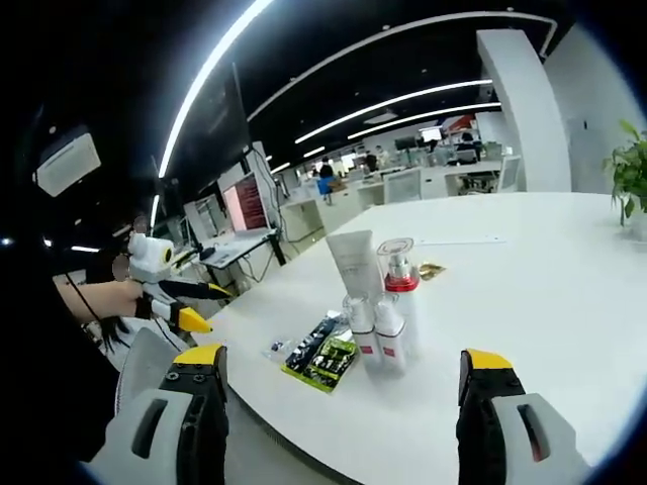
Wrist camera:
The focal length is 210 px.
So how far away from us is the spot at pixel (304, 215) in this picture in centimeters? Format: JSON

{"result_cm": 397.5}

For the spot at pixel (347, 398) and the spot at pixel (344, 189), which is farther from the camera? Format: JSON

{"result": "spot at pixel (344, 189)"}

Figure out whether the spot at pixel (379, 373) or the spot at pixel (213, 266) is nearer the camera. Format: JSON

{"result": "spot at pixel (379, 373)"}

